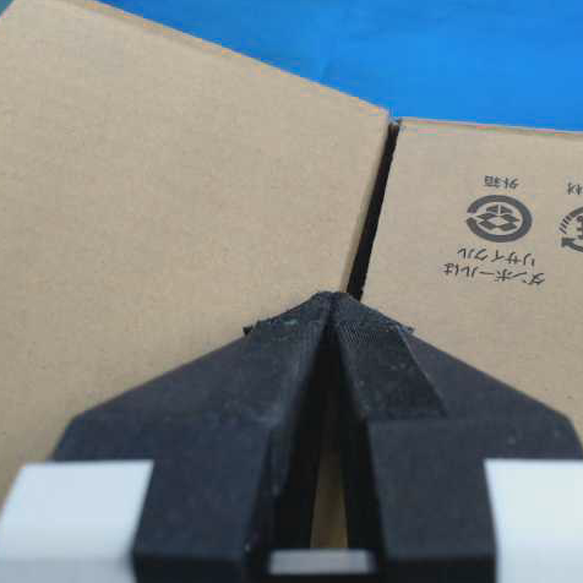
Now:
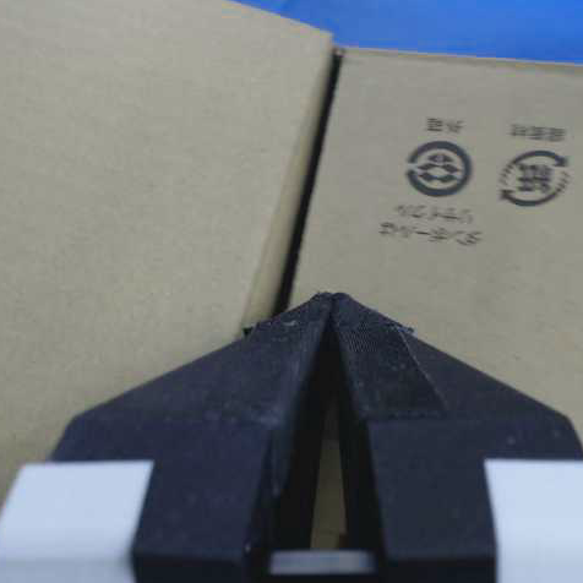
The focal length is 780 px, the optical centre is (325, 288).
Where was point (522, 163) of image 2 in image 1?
[580, 215]
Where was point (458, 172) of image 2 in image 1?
[517, 221]
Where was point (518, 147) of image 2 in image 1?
[575, 202]
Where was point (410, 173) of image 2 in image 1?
[470, 221]
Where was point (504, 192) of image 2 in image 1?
[563, 240]
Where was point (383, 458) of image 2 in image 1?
on the gripper
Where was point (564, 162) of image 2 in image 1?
out of view
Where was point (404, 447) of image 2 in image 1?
on the gripper
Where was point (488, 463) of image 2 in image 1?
on the gripper
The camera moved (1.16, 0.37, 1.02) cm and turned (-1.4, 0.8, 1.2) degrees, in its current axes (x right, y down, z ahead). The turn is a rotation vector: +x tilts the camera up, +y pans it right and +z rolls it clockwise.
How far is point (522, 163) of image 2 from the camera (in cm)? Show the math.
Same point in image 1: (580, 215)
Lens distortion: small
Without the rotation = (580, 215) rotated by (1.4, -0.8, -1.2) degrees = (567, 191)
Parallax in x = 567 - 522 = 45 px
Pixels from centre = 567 - 325 = 242 px
Depth = (focal length · move right - pixels from centre · move ahead) / parallax = (780 · 1.16 - 242 · 1.02) / 45 = (904.8 - 246.84) / 45 = 657.96 / 45 = 14.6 cm
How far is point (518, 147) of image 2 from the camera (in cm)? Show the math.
Same point in image 1: (575, 202)
Lens distortion: small
Without the rotation = (575, 202) rotated by (1.4, -0.8, -1.2) degrees = (562, 178)
Parallax in x = 562 - 518 = 44 px
Pixels from centre = 562 - 325 = 237 px
Depth = (focal length · move right - pixels from centre · move ahead) / parallax = (780 · 1.16 - 237 · 1.02) / 44 = (904.8 - 241.74) / 44 = 663.06 / 44 = 15.1 cm
